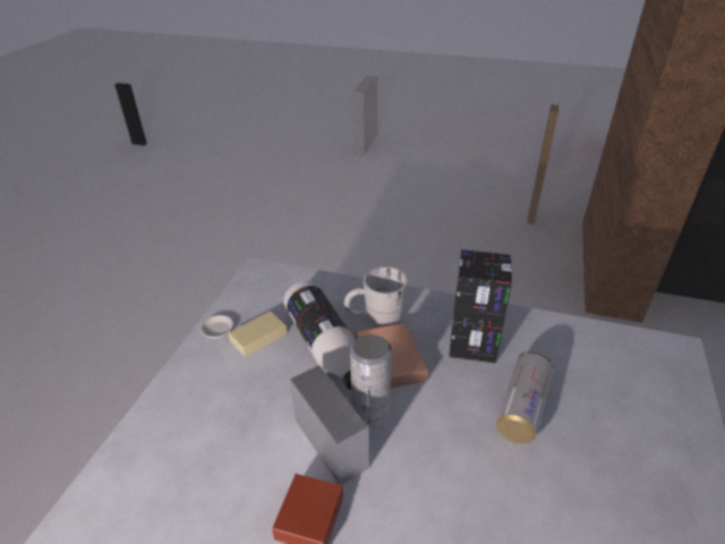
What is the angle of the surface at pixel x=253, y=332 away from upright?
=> 90°
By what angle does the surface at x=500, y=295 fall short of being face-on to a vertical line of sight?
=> 90°
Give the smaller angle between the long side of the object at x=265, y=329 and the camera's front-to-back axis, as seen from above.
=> 50°
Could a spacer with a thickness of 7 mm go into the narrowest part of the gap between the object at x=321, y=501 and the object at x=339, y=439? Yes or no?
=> yes
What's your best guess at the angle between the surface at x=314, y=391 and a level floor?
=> 0°
